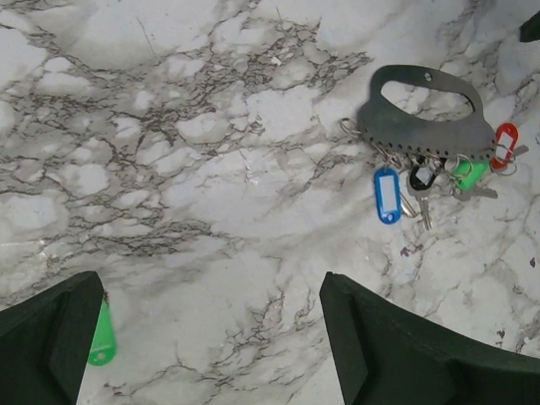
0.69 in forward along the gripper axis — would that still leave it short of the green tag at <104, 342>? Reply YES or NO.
YES.
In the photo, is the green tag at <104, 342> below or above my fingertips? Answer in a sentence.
The green tag at <104, 342> appears below the fingertips in the photo.
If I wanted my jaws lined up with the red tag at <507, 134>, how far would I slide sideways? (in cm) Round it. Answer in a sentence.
The left-right offset of the red tag at <507, 134> with respect to the end effector is 28 cm to the right.
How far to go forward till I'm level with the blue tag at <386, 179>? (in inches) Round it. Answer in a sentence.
To be level with the blue tag at <386, 179>, the gripper must still advance 7 in.
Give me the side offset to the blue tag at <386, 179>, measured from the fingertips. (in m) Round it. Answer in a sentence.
The sideways correction needed to align the end effector with the blue tag at <386, 179> is 0.14 m to the right.
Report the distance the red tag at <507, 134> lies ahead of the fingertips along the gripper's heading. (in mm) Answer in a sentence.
Depth-wise, along the approach, the red tag at <507, 134> lies in front of the fingers by 234 mm.
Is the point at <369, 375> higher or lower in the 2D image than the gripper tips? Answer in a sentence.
In the 2D image, the point at <369, 375> appears lower than the gripper tips.
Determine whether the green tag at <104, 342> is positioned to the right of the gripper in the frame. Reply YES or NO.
NO.
